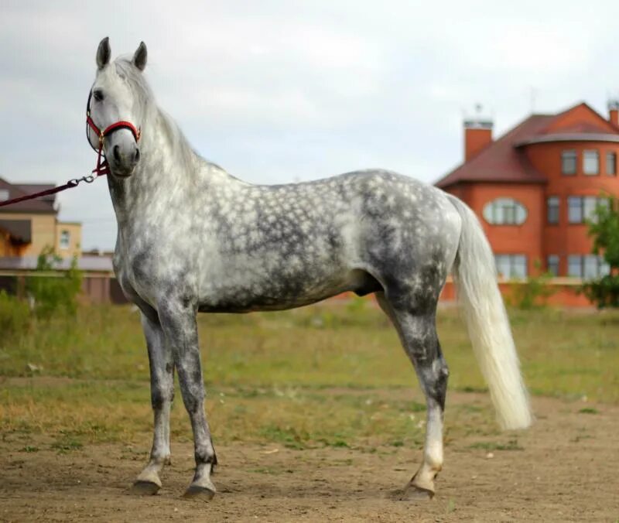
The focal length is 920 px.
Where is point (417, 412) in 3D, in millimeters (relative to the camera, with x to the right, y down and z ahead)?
(1407, 1971, 12008)

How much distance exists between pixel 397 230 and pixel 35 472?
3380mm

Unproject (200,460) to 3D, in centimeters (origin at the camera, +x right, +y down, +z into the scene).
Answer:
(-73, 133, 617)

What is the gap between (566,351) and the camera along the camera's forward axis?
2159 cm

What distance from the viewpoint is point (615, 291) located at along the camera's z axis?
36188 millimetres

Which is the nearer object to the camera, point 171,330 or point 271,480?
point 171,330

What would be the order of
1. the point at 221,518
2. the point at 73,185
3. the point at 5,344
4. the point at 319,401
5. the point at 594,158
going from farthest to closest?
the point at 594,158 > the point at 5,344 > the point at 319,401 > the point at 73,185 > the point at 221,518

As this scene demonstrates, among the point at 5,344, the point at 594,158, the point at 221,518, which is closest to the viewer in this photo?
the point at 221,518

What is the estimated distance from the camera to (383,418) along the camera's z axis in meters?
11.3

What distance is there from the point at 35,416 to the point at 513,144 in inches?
1653

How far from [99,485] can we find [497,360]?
3015mm

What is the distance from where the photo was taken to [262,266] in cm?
629

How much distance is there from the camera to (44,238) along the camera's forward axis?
64.6 feet

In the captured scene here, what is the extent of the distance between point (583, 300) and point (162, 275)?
4251 cm

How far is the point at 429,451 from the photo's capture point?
20.7ft

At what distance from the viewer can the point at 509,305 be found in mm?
36719

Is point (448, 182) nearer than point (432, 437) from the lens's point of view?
No

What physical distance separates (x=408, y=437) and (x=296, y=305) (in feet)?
12.9

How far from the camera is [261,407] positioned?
11.8 meters

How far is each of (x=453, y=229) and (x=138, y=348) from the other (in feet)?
40.7

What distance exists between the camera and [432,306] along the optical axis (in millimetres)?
6418

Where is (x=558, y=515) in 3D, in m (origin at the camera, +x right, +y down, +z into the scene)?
(1.60, 1.64, 5.93)

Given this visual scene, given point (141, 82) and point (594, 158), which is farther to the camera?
point (594, 158)
